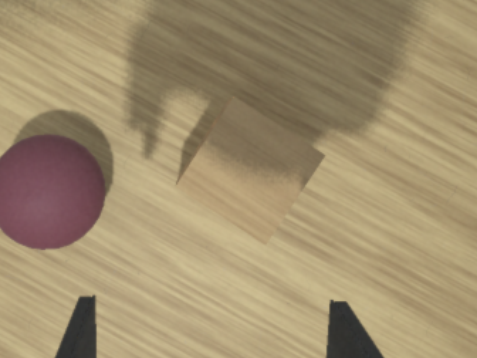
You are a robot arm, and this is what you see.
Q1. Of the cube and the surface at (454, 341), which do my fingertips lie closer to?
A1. It's the cube.

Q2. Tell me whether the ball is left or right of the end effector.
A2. Left, as far as I can tell.

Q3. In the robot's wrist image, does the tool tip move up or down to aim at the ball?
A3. Up.

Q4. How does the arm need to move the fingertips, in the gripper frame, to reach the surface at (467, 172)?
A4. 14.3 cm right, 1.3 cm up and 13.9 cm forward, gripper frame.

